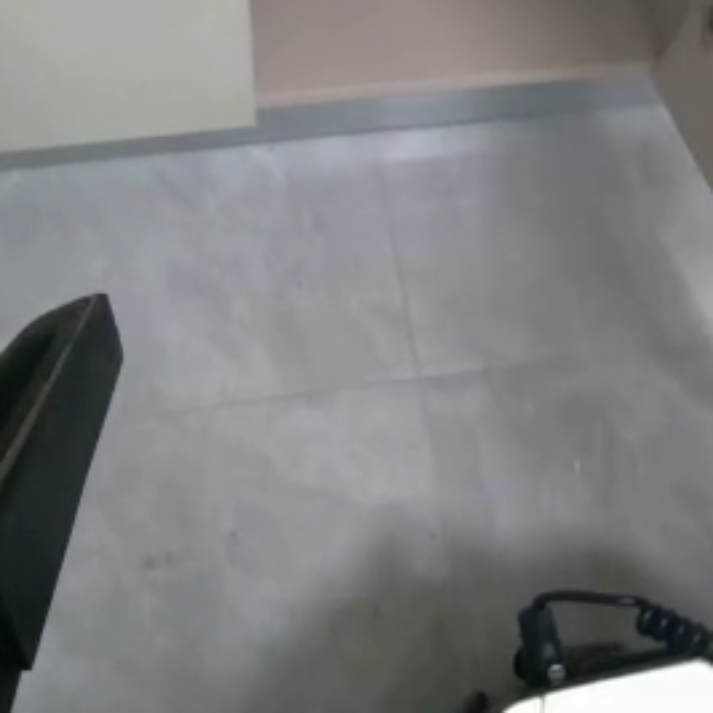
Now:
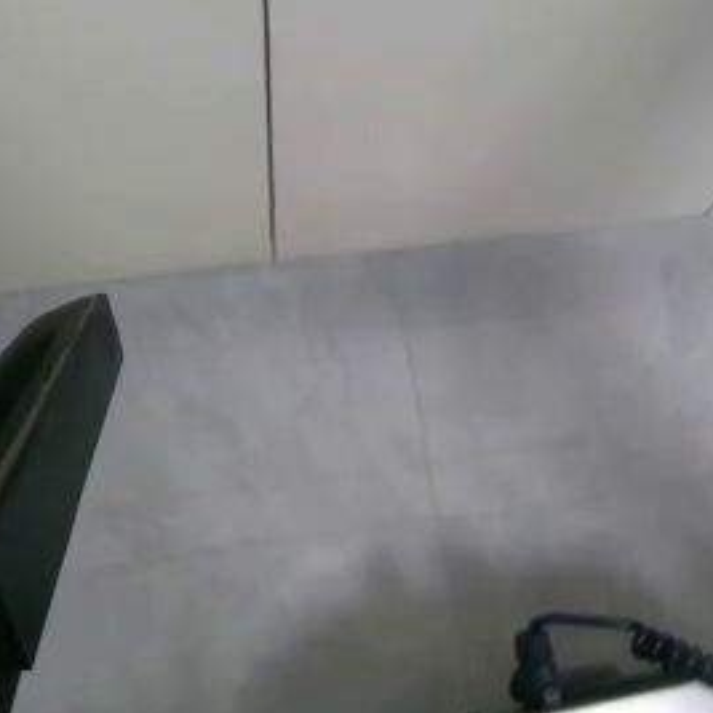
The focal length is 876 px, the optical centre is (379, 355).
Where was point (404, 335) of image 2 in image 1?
[386, 209]
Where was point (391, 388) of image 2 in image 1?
[374, 260]
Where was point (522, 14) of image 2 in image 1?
out of view
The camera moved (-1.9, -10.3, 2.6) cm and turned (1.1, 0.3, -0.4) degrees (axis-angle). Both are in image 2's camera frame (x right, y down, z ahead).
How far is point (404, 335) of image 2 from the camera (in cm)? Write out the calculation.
Match in image 1: (386, 209)
Lens distortion: small
Corrected for the turn = (386, 209) rotated by (-1.1, -0.3, 0.4) degrees = (382, 226)
Disparity in y = 226 − 335 = -109 px
Pixels from centre = 226 − 355 = -129 px
Depth = (focal length × move down − pixels from centre × move ahead) / disparity = (876 × (-10.3) − (-129) × 2.6) / (-109) = (-9022.8 − (-335.4)) / (-109) = -8687.4 / (-109) = 79.7 cm
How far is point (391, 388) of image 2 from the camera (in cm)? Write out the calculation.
Match in image 1: (374, 260)
Lens distortion: small
Corrected for the turn = (374, 260) rotated by (-1.1, -0.3, 0.4) degrees = (370, 277)
Disparity in y = 277 − 388 = -111 px
Pixels from centre = 277 − 355 = -78 px
Depth = (focal length × move down − pixels from centre × move ahead) / disparity = (876 × (-10.3) − (-78) × 2.6) / (-111) = (-9022.8 − (-202.8)) / (-111) = -8820 / (-111) = 79.5 cm
